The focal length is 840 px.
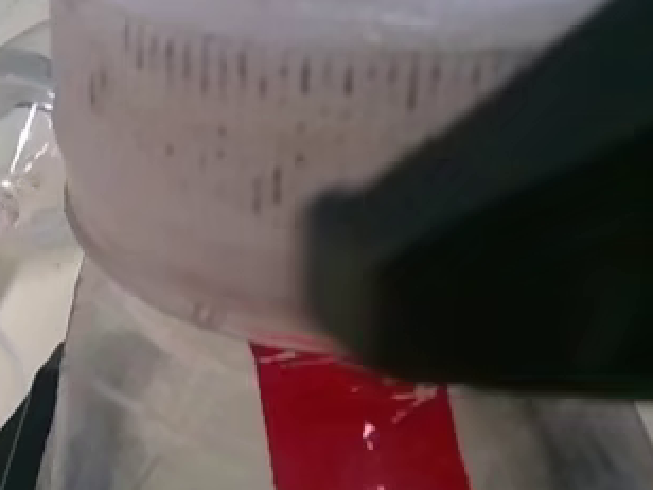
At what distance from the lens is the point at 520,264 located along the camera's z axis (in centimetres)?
6.3

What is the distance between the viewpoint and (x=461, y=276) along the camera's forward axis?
0.06 meters

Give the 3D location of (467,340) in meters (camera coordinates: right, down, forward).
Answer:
(0.010, 0.007, 0.062)

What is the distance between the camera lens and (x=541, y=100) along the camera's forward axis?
6.7 cm

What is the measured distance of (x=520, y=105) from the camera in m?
0.07

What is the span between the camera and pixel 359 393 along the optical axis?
0.07m

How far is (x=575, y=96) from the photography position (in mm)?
64

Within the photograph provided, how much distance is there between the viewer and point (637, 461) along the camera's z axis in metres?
0.07

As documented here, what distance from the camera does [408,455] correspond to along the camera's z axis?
65 mm

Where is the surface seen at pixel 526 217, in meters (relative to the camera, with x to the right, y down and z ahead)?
(0.014, -0.002, 0.062)

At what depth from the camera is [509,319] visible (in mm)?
63
